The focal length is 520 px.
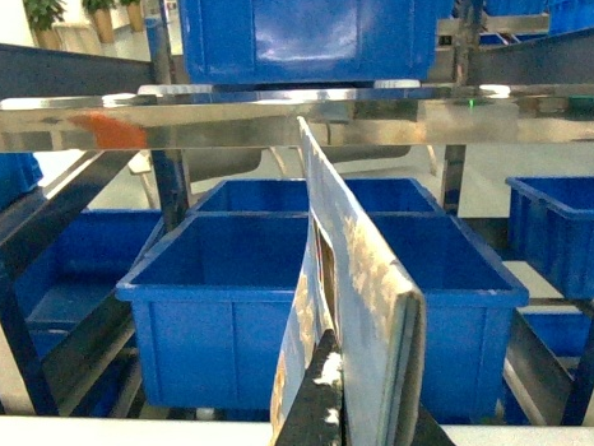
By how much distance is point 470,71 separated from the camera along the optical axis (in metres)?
1.049

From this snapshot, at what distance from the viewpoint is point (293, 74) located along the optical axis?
2.231ft

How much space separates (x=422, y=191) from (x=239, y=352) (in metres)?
0.613

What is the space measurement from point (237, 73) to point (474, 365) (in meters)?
0.471

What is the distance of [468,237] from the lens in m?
0.760

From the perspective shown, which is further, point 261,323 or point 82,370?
point 82,370

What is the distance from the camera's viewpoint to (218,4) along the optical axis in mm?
655

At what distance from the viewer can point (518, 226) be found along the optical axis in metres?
1.158

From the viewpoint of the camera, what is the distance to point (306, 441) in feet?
0.224

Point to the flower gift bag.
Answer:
(360, 298)

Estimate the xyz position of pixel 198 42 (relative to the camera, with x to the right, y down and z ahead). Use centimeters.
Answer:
(-12.8, -23.5, 67.3)

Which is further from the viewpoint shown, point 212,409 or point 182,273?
point 182,273

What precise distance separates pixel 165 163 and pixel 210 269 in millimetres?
385

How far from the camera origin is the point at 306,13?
2.135 ft

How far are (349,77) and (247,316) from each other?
1.096 feet

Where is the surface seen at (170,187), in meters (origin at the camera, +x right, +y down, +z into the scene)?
(-0.303, -0.084, 1.233)

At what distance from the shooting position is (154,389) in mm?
639

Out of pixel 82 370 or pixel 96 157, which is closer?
pixel 82 370
